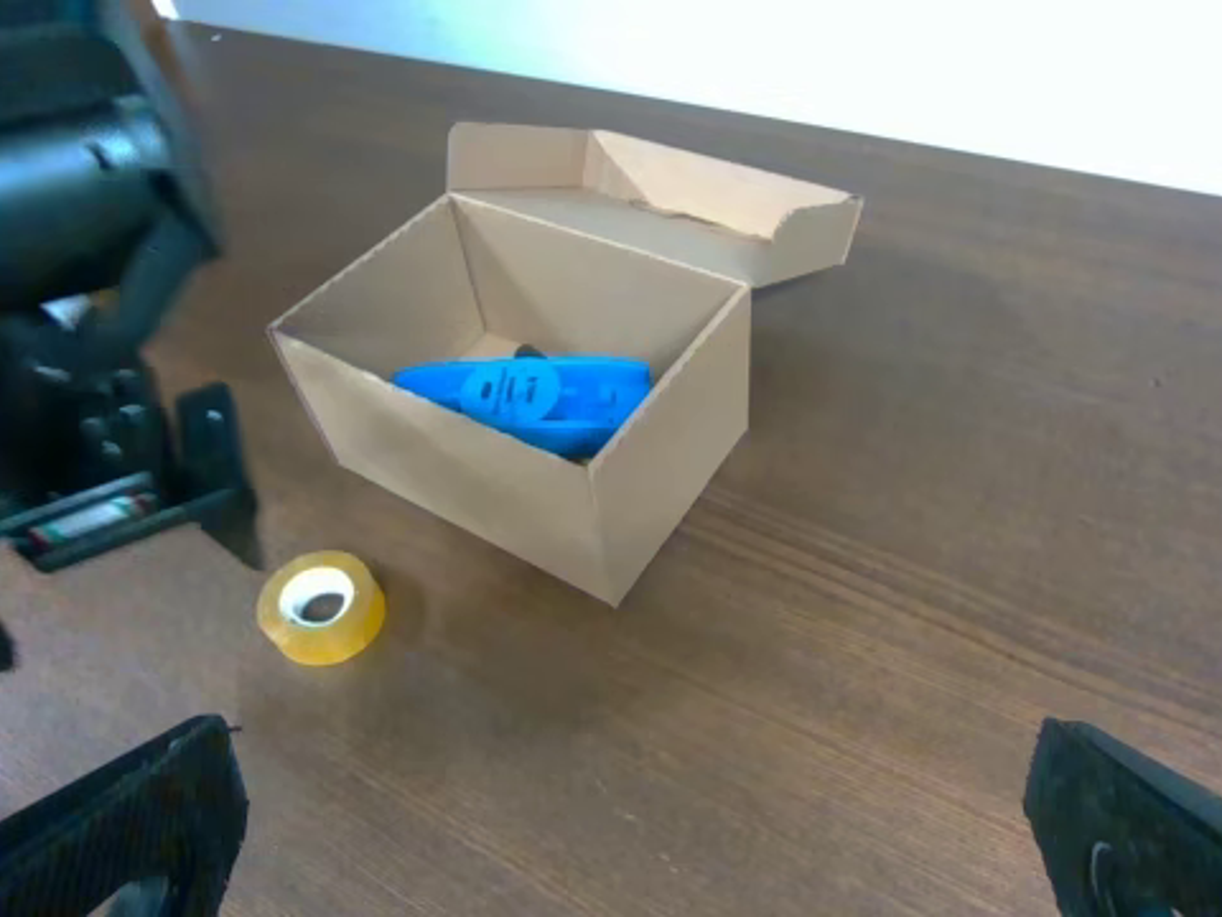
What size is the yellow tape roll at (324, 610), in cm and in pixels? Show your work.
True span ≈ 5.2 cm
Edge pixels: (273, 641), (370, 576)
Span in pixels = √((370 − 273)² + (641 − 576)²) = 117 px
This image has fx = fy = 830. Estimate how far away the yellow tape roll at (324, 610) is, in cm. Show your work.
Depth = focal length × true span ÷ span in pixels = 830 × 5.2 ÷ 117 = 36.9 cm
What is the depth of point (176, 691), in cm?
38.7
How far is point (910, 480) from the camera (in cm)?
43.5
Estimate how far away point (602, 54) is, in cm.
73.8
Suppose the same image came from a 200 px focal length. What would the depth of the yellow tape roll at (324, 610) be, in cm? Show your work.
Depth = focal length × true span ÷ span in pixels = 200 × 5.2 ÷ 117 = 8.9 cm
